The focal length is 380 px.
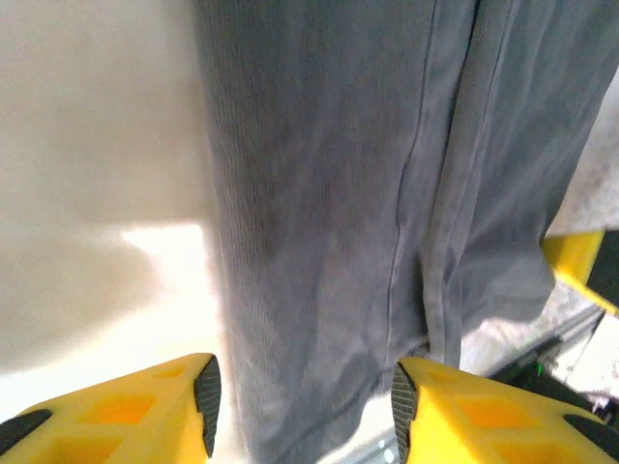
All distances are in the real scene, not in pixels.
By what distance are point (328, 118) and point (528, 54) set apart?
11.4cm

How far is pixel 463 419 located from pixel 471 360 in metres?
0.26

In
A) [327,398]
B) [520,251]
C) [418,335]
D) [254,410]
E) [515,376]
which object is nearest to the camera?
[254,410]

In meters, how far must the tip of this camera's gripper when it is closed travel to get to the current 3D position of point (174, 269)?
0.05

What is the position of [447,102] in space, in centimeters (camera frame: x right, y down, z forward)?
(5.2, -4.8, 13.7)

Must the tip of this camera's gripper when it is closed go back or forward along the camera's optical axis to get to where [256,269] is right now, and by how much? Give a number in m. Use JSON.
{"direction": "forward", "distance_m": 0.026}

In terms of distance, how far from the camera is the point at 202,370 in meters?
0.08

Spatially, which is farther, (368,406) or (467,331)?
(467,331)

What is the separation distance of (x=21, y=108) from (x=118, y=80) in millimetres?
19

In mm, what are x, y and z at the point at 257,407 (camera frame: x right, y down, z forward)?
(-18, 70, 154)

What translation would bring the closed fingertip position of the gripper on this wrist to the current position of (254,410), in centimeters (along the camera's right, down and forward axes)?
(-2.0, 3.7, 5.9)

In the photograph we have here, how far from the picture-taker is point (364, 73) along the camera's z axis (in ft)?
0.35

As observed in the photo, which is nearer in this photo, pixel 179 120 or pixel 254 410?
pixel 179 120

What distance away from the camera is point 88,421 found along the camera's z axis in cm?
6.3

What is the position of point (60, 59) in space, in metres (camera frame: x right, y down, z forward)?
(-0.047, -0.034, 0.073)

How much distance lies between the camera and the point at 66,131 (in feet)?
0.26

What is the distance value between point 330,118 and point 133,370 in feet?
0.31

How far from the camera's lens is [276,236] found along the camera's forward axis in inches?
4.62

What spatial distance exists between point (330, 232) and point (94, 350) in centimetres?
7.9

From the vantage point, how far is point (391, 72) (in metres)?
0.11

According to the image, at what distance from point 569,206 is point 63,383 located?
1.066 feet

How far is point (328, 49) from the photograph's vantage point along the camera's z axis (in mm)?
98

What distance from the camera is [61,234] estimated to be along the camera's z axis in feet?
0.28

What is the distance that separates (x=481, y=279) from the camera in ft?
0.71

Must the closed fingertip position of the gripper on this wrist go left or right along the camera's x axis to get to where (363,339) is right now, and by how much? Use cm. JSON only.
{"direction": "right", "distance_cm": 2.7}

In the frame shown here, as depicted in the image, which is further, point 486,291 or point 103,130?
point 486,291

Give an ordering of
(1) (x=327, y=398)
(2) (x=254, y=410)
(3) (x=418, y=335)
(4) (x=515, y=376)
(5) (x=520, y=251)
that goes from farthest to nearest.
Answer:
(4) (x=515, y=376), (5) (x=520, y=251), (3) (x=418, y=335), (1) (x=327, y=398), (2) (x=254, y=410)
